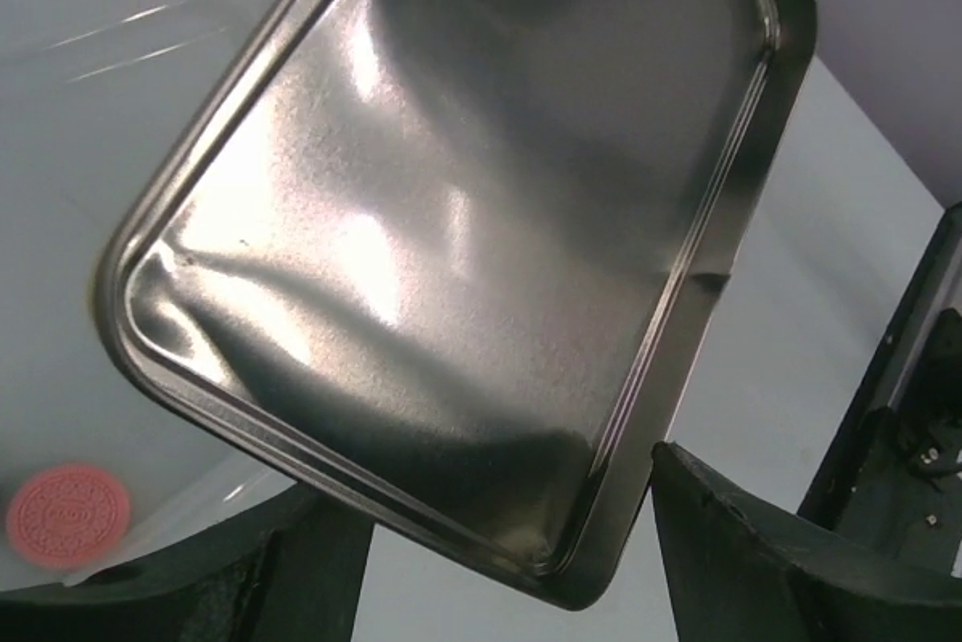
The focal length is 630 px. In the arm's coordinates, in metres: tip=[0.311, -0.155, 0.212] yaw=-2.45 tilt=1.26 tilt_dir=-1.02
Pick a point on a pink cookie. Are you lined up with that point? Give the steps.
Pink cookie: at (69, 514)
Where the gripper would land, going straight down: (512, 461)
Error right in the image ~ -0.127 m
Error up in the image ~ 0.007 m (as if seen from straight overhead; perspective puts the point's pixel below the landing spot)
Image right, in the arm's axes = (cos(yaw), sin(yaw)) = (cos(-2.45), sin(-2.45)) = (-0.770, -0.638)
Image up, in the arm's axes = (-sin(yaw), cos(yaw)) = (0.638, -0.770)
Move = error right * image right + error up * image up = -0.127 * (-0.770, -0.638) + 0.007 * (0.638, -0.770) = (0.102, 0.076) m
New position = tip + move = (0.311, -0.155) + (0.102, 0.076) = (0.413, -0.079) m
Length of the move = sqrt(0.102**2 + 0.076**2) = 0.127 m
Lined up (within 0.02 m)? 0.127 >= 0.02, so no
